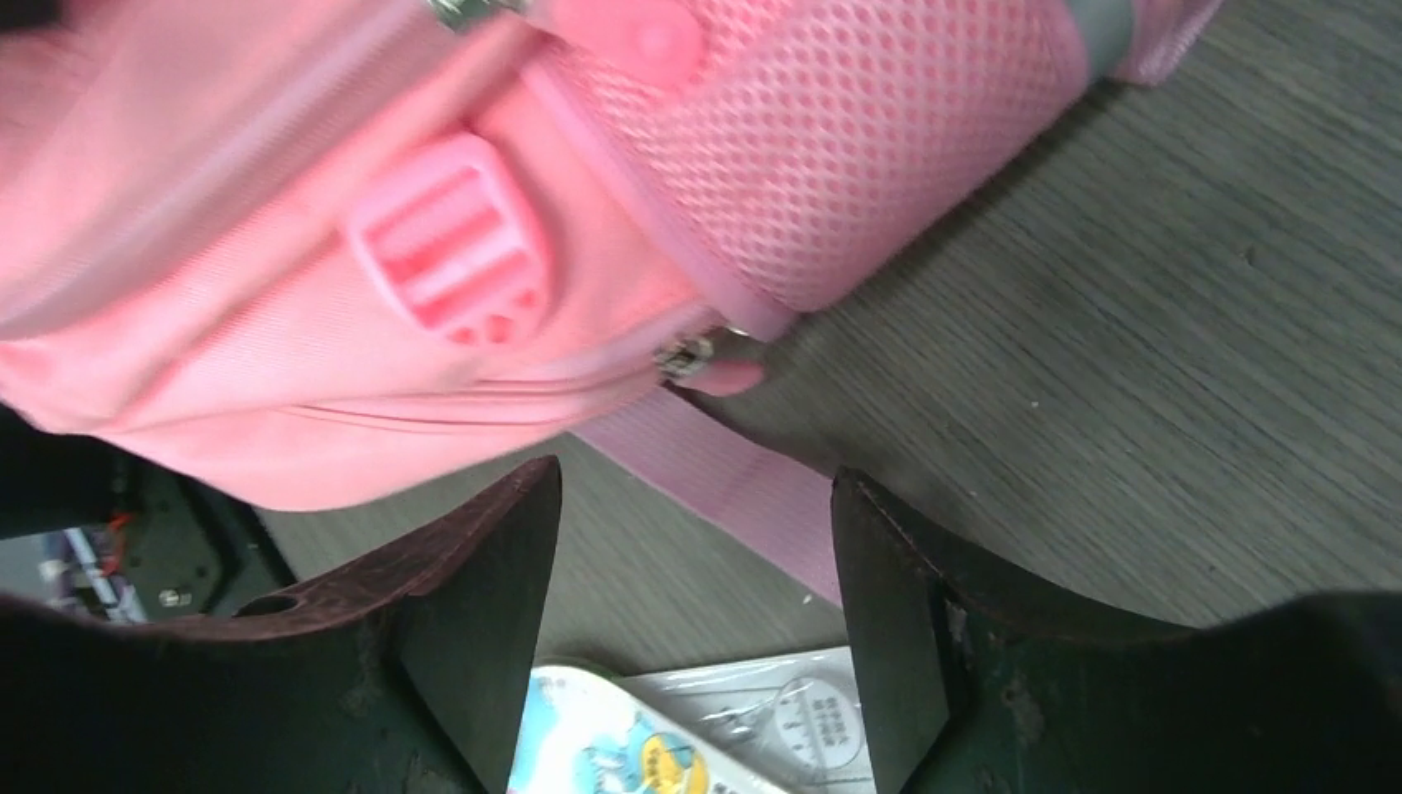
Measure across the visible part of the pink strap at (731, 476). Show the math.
Physical size: about 2.7 cm
Endpoints: (705, 518), (754, 443)
Size in pixels = sqrt((754 - 705)^2 + (518 - 443)^2) = 90 px
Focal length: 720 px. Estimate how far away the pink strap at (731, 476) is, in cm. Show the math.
Depth = focal length * physical size / size in pixels = 720 * 2.7 / 90 = 21.6 cm
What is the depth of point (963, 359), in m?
0.175
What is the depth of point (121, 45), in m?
0.133
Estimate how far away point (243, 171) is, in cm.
13.3
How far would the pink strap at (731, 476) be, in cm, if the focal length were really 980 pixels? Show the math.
Depth = focal length * physical size / size in pixels = 980 * 2.7 / 90 = 29.4 cm
